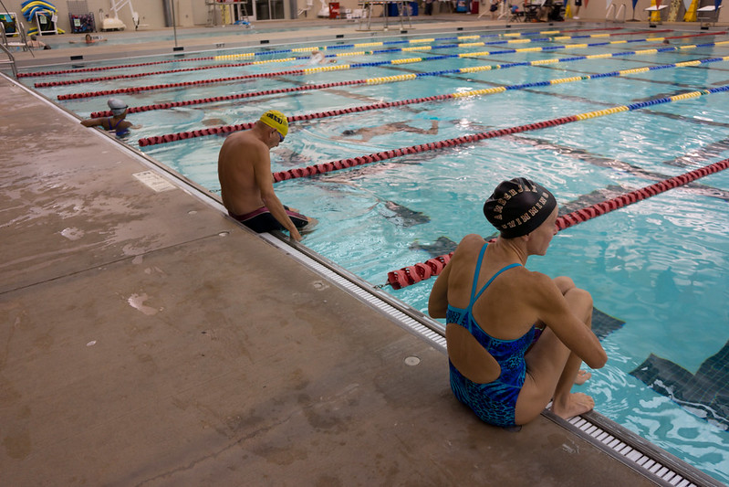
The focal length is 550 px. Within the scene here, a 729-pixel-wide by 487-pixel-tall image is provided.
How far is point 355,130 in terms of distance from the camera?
23.8 ft

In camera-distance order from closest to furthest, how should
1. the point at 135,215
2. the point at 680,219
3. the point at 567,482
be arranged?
the point at 567,482, the point at 135,215, the point at 680,219

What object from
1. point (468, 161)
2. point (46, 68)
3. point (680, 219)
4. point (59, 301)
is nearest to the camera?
point (59, 301)

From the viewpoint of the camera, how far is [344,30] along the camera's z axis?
1952cm

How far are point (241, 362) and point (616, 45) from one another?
1682cm

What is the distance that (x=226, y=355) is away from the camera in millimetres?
2270

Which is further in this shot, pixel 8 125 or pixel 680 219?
pixel 8 125

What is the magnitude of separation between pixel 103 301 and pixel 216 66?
458 inches

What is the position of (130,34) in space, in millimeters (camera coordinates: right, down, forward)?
(-8284, -7410, 19344)

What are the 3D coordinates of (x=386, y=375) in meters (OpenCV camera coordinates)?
(0.09, 0.52, 2.15)

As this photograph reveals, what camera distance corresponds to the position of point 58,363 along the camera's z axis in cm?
224

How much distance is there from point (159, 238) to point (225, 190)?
53 centimetres

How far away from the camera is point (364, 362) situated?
2.22 meters

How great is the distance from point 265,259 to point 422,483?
1810 mm

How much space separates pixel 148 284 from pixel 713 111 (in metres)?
8.41

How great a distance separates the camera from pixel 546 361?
1.89 meters

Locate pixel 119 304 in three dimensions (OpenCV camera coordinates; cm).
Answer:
(-120, 30, 267)

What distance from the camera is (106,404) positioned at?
2006mm

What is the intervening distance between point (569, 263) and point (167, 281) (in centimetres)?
266

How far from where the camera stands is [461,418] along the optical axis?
6.33ft

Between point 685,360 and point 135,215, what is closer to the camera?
point 685,360

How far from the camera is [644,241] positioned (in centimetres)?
413
